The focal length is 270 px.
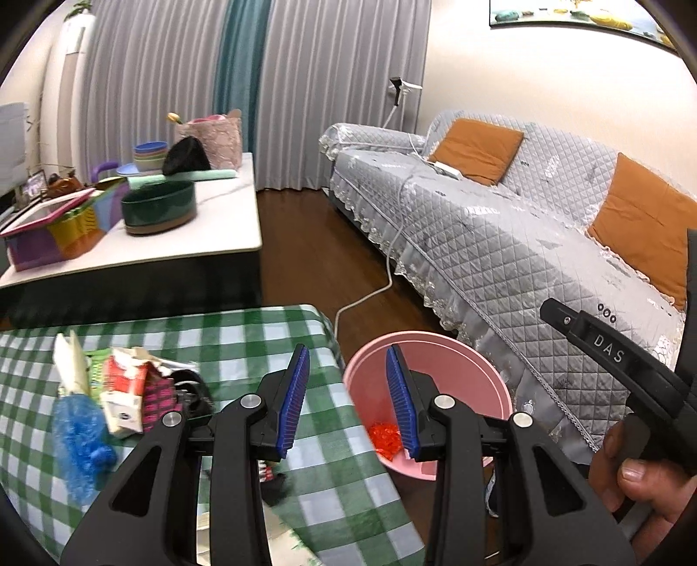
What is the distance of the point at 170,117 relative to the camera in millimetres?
585

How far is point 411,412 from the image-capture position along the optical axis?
2.97 inches

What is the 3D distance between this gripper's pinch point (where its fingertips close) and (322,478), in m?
0.154

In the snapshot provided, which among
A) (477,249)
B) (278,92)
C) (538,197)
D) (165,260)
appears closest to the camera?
(165,260)

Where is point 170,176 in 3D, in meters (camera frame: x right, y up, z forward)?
(-0.490, 0.296, 0.576)

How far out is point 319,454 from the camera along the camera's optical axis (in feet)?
0.700

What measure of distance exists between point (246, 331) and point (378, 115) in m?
2.242

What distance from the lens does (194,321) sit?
328 mm

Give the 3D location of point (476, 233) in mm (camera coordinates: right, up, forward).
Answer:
(325, 128, 618)

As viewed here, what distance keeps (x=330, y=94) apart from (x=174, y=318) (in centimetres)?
210.2

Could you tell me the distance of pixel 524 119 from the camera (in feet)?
3.382

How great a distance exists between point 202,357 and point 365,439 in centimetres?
21.2

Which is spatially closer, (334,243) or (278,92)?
(334,243)

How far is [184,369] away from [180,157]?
0.608 m

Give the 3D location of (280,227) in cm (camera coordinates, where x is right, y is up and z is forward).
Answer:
(-38.4, 32.0, 145.2)

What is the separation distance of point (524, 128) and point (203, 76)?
212.8 cm

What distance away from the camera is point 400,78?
1.604 m

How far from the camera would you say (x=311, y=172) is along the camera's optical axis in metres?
2.080

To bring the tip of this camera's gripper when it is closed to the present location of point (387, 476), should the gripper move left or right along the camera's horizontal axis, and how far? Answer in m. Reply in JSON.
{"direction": "right", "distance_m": 0.037}

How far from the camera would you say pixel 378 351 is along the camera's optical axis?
0.404 meters

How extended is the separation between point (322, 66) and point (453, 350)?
7.148 ft

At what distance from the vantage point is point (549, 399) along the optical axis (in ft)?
1.364

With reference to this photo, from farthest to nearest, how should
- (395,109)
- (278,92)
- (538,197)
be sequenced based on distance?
(395,109) > (278,92) > (538,197)

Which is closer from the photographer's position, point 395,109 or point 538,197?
point 538,197

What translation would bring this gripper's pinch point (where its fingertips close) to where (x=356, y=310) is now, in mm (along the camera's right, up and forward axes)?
(26, -55, 792)

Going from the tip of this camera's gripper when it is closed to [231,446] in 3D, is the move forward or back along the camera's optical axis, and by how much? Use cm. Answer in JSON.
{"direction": "back", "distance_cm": 7.4}

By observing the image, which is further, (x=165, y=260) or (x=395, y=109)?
(x=395, y=109)
